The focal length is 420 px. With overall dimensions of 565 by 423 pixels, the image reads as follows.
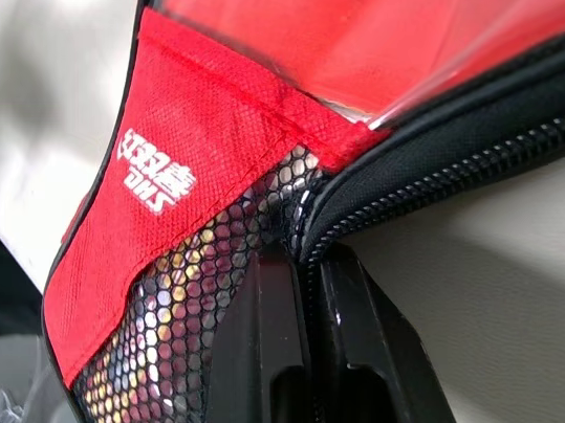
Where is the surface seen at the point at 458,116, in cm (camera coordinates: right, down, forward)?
(2.8, -1.5, 6.8)

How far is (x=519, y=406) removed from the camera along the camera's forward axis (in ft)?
0.28

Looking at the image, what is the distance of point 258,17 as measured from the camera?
0.12 metres

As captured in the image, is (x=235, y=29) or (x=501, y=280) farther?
(x=235, y=29)

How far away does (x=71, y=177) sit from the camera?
193 millimetres

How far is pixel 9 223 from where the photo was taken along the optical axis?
0.728ft

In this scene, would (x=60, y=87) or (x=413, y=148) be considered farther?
(x=60, y=87)

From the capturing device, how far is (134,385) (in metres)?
0.10

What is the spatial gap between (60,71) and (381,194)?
0.663ft

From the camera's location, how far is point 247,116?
9.6cm

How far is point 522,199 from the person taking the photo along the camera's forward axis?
0.09 m

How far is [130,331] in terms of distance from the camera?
105mm

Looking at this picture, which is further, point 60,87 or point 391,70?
point 60,87

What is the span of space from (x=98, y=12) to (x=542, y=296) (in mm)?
214

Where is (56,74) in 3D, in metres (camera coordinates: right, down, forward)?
(-0.119, -0.072, 0.211)

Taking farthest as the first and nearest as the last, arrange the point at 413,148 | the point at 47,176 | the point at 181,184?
the point at 47,176 > the point at 181,184 > the point at 413,148

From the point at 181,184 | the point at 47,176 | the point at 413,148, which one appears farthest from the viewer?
the point at 47,176

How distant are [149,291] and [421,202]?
6.8 centimetres

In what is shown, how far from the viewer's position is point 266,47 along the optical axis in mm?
115

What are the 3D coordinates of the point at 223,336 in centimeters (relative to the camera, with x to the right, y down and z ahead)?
(-1.0, 2.1, 6.7)

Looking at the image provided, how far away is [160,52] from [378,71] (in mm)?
63

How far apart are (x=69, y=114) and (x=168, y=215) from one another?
133mm

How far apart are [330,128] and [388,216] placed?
22 millimetres
